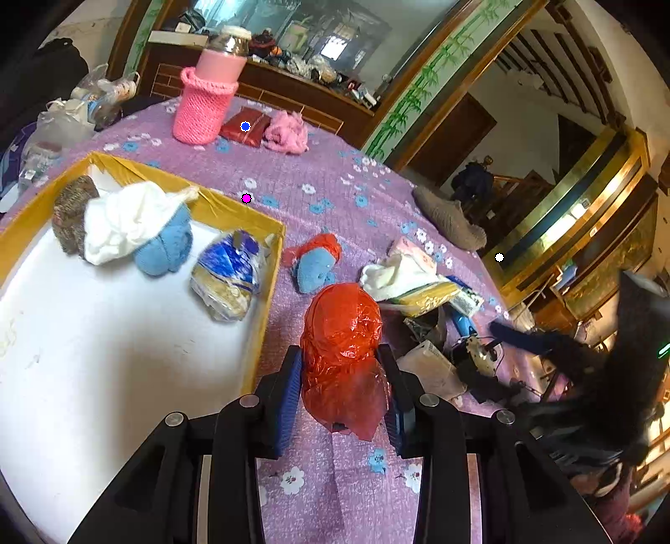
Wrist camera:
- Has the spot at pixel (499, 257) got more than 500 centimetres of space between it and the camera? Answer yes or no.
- No
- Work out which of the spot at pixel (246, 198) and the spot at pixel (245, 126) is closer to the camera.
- The spot at pixel (246, 198)
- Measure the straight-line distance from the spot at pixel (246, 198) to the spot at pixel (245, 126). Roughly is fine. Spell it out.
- Twenty-one centimetres
